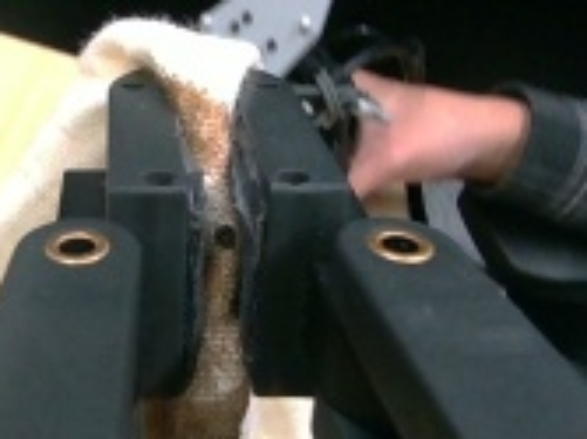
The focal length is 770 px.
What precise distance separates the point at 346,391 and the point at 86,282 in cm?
2.9

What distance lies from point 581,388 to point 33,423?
4.1 centimetres

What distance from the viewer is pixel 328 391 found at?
0.084 metres

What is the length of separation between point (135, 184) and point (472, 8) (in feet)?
3.289

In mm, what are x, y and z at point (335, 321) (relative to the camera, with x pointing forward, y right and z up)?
(81, 4, -10)

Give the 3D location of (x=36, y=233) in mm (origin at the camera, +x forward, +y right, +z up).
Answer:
(75, -26, -2)

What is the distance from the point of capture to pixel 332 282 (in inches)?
3.16

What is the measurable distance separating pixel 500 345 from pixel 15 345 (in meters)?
0.039

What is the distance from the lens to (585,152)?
0.439 metres

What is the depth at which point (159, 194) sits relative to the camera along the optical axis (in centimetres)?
8.0

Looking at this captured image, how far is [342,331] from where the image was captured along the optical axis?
0.261 ft

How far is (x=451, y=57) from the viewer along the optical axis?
1.068 meters

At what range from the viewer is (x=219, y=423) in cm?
9.4

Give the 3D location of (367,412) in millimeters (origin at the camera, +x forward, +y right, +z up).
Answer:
(79, 6, -18)

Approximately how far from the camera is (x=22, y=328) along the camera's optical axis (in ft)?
0.204

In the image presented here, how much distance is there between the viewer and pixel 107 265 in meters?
0.072
